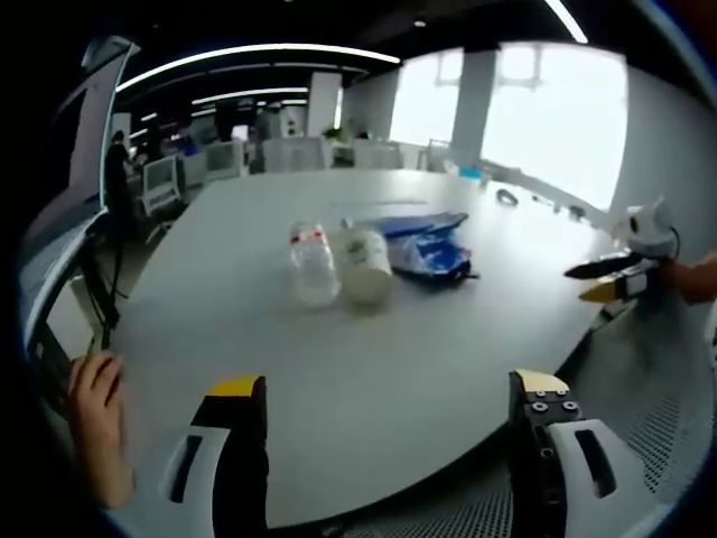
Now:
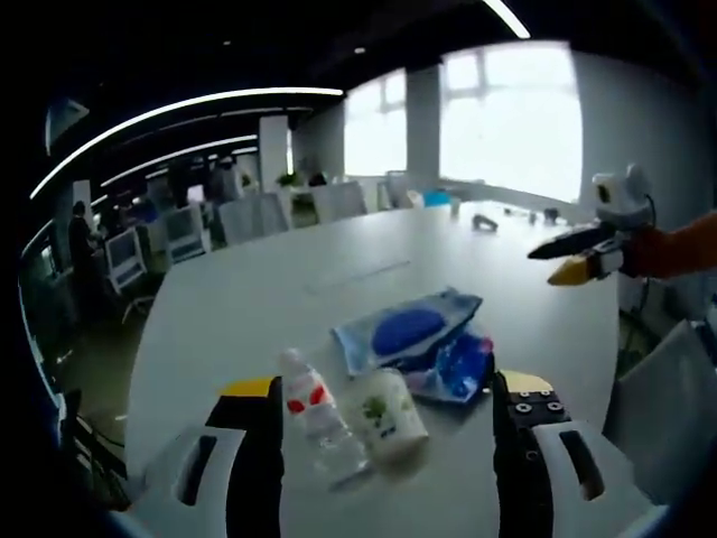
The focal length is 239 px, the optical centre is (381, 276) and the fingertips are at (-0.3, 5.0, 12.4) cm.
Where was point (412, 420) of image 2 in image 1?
[381, 260]
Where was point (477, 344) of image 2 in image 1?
[458, 251]
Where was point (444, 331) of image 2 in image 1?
[429, 229]
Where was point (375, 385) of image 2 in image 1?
[361, 233]
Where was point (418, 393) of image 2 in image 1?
[395, 265]
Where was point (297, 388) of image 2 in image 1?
[301, 231]
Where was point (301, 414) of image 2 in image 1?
[299, 244]
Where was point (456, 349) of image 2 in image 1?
[438, 245]
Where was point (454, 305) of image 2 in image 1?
[445, 219]
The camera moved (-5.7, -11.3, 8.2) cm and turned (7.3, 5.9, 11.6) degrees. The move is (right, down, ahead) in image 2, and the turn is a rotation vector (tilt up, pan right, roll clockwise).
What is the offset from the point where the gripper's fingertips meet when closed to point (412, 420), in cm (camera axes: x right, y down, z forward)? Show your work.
In image 1: (381, 260)
Lens distortion: too large to triangulate
Depth by eye ≈ 18.9 cm
Right of the camera ≈ 2.9 cm
Down from the camera ≈ 13.2 cm
Offset = (right, down, depth) − fingertips = (2.9, 13.2, 18.9) − (-0.3, 5.0, 12.4) = (3.2, 8.2, 6.5) cm
Between the fingers? no
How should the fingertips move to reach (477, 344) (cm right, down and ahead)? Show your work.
In image 1: (458, 251)
Lens distortion: too large to triangulate
Depth by eye ≈ 31.6 cm
Right of the camera ≈ 14.0 cm
Down from the camera ≈ 9.9 cm
Offset = (right, down, depth) − fingertips = (14.0, 9.9, 31.6) − (-0.3, 5.0, 12.4) = (14.3, 4.9, 19.2) cm
Between the fingers? no
